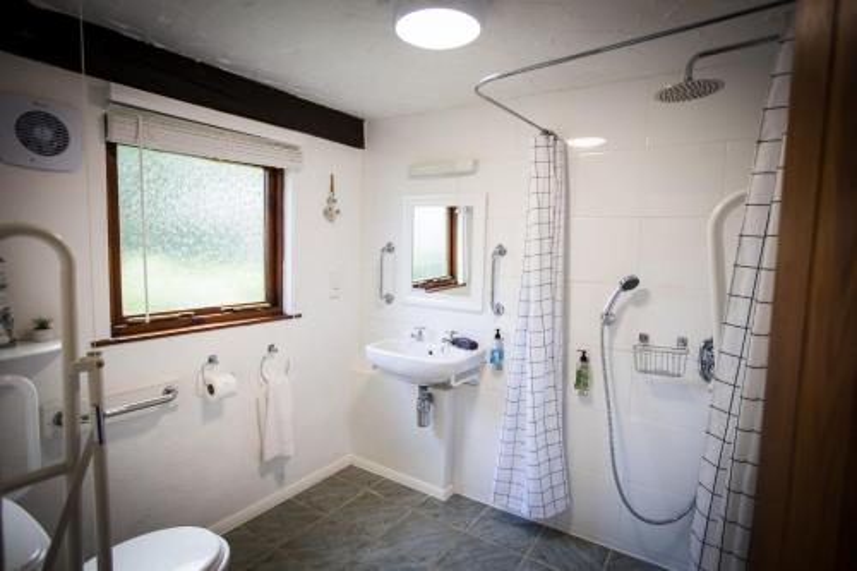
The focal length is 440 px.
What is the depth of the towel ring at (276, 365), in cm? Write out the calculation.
Opposite edges: (273, 343), (273, 381)
Actual span ~ 21.0 cm
Apparent span = 381 - 343 = 38 px
Depth = focal length * actual span / apparent span = 440 * 21.0 / 38 = 243.2 cm
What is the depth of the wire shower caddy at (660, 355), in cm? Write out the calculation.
Opposite edges: (633, 354), (688, 354)
Actual span ~ 25.5 cm
Apparent span = 688 - 633 = 55 px
Depth = focal length * actual span / apparent span = 440 * 25.5 / 55 = 204.0 cm
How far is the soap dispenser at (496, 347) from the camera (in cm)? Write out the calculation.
Opposite edges: (498, 328), (496, 370)
Actual span ~ 23.6 cm
Apparent span = sqrt((498 - 496)**2 + (370 - 328)**2) = 42 px
Depth = focal length * actual span / apparent span = 440 * 23.6 / 42 = 247.2 cm
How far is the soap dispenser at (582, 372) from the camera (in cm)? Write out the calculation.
Opposite edges: (584, 349), (580, 395)
Actual span ~ 22.9 cm
Apparent span = sqrt((584 - 580)**2 + (395 - 349)**2) = 46 px
Depth = focal length * actual span / apparent span = 440 * 22.9 / 46 = 219.0 cm
